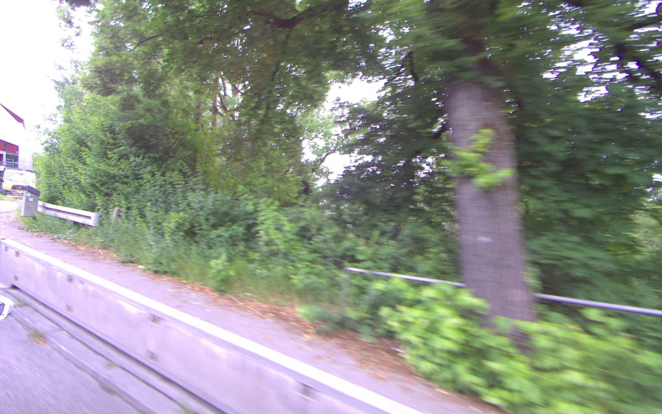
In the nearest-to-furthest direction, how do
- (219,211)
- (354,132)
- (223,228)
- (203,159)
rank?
1. (354,132)
2. (219,211)
3. (223,228)
4. (203,159)

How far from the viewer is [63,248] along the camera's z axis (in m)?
7.29

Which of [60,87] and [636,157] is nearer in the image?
[636,157]

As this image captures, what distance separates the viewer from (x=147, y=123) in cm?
801

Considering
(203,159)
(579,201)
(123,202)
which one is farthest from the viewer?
(203,159)

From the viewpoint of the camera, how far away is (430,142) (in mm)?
5085

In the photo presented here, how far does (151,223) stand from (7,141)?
78259 millimetres

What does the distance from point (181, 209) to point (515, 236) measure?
5979 mm

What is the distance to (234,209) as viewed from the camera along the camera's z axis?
23.2 ft

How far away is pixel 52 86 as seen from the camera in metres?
44.5

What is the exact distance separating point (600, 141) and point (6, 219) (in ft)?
49.9

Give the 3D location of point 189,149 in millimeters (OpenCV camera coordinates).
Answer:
(-3889, -1750, 9257)

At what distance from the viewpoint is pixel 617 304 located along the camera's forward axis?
3738 mm

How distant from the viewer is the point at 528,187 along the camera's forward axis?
419 centimetres

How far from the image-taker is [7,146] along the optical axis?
6182 cm

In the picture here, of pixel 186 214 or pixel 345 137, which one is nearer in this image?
pixel 345 137

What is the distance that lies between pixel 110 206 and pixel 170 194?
196 centimetres

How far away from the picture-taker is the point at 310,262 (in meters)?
5.14

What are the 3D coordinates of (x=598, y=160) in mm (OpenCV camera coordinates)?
(2914, -585, 3734)

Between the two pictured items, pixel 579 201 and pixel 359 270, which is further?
pixel 359 270

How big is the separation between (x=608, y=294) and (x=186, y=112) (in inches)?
412

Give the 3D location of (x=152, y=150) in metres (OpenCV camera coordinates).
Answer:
(-4.50, -1.58, 8.51)

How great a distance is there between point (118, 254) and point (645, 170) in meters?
7.91
